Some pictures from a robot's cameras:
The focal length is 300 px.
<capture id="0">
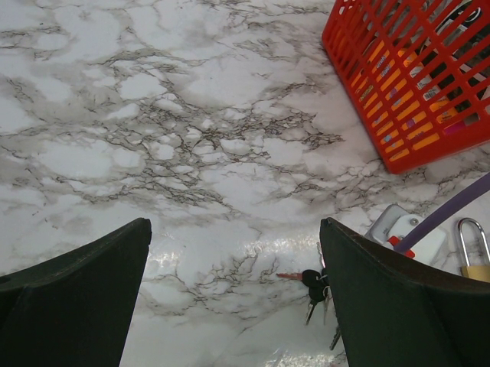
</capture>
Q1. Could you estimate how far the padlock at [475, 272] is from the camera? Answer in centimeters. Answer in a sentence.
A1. The padlock at [475, 272] sits about 40.3 cm away.

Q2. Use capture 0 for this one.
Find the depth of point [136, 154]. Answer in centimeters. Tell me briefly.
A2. Around 36.2 cm.

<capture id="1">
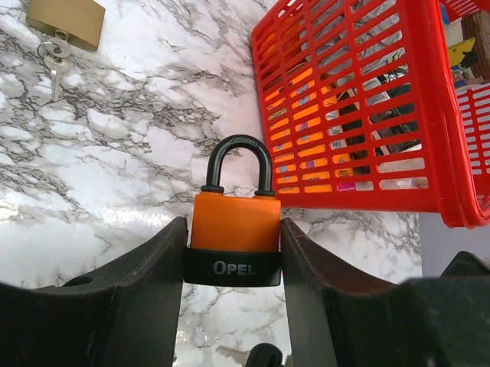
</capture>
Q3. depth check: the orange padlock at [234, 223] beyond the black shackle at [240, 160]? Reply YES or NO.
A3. NO

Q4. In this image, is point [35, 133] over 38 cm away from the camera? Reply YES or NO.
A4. NO

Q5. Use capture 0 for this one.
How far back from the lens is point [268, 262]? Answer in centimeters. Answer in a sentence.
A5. I'd estimate 35.7 cm.

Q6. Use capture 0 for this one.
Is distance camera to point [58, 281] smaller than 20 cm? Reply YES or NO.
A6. YES

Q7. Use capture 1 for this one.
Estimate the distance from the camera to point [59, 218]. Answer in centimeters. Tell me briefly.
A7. 25.8 cm or so.

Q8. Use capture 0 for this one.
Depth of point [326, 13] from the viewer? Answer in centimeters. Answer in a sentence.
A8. The depth is 52.2 cm.

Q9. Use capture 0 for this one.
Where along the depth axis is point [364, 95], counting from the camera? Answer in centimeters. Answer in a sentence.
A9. The depth is 43.1 cm.

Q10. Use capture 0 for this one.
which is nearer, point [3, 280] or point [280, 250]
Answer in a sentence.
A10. That would be point [3, 280].

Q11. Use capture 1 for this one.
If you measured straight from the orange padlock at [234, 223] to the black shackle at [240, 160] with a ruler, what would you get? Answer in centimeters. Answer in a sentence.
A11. It's about 26.3 cm.

